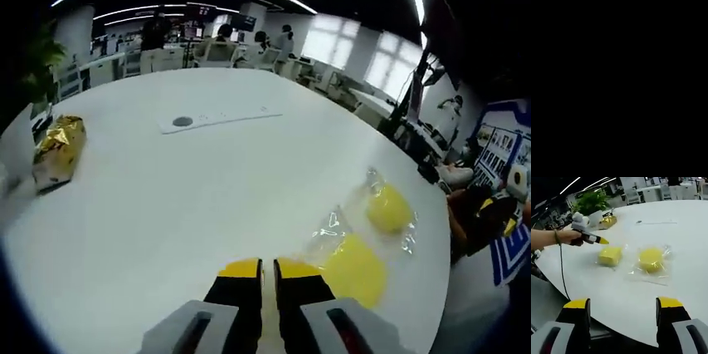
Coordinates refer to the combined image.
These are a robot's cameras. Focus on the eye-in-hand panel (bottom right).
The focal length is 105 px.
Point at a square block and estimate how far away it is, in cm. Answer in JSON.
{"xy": [610, 255], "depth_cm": 39.5}
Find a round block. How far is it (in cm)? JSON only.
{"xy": [651, 259], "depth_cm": 31.3}
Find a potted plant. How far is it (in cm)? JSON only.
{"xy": [592, 201], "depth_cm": 79.9}
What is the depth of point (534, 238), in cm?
30.7
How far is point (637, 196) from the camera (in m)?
3.077
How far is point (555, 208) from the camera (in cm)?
439.7
